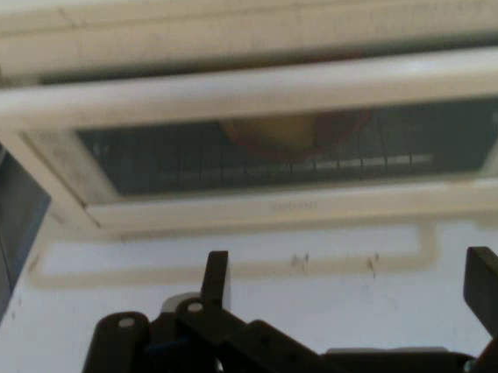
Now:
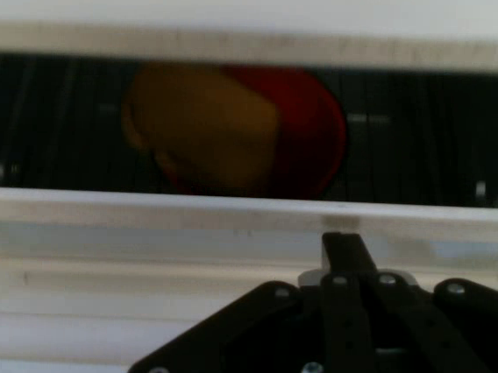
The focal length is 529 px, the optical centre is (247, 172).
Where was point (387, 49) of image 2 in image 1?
out of view
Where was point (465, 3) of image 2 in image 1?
out of view
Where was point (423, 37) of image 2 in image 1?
out of view
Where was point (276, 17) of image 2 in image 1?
out of view
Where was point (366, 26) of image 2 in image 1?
out of view
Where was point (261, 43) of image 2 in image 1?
out of view
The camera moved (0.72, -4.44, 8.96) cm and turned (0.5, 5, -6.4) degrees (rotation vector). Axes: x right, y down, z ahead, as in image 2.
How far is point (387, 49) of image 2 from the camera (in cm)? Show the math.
Match in image 1: out of view, so can't triangulate
Depth ~ 20.2 cm
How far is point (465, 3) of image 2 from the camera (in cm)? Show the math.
Match in image 1: out of view, so can't triangulate
Depth ~ 20.5 cm
